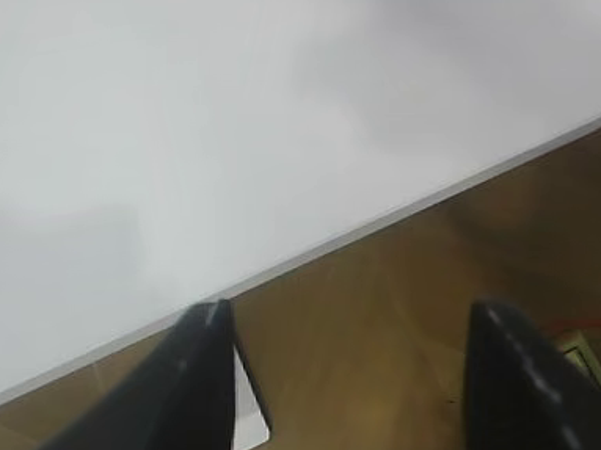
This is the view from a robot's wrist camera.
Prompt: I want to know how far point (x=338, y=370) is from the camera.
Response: 43.6 inches

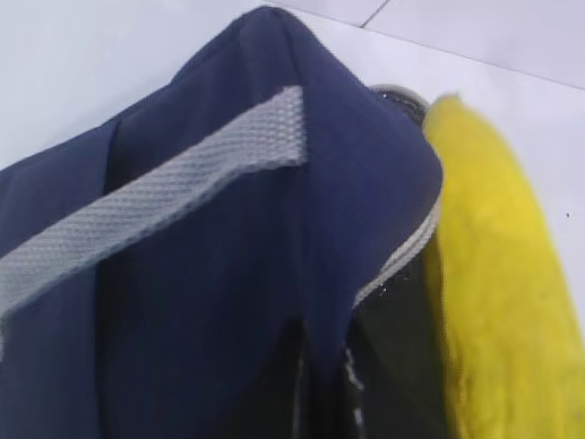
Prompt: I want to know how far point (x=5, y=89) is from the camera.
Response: 13.3 inches

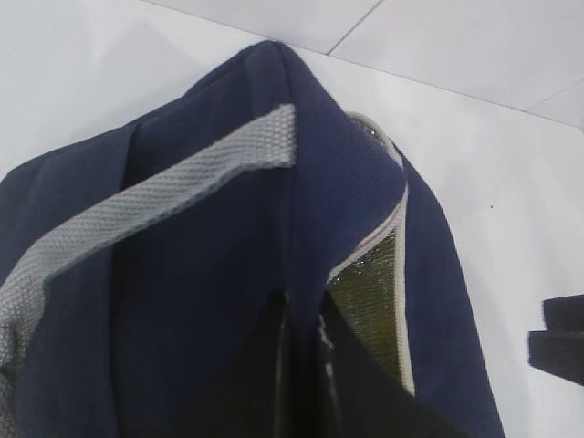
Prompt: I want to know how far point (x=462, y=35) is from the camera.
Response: 20.7 inches

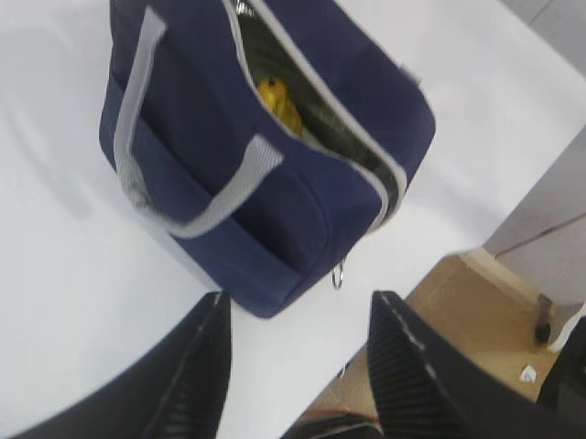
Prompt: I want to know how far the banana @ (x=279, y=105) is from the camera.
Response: 12.3 inches

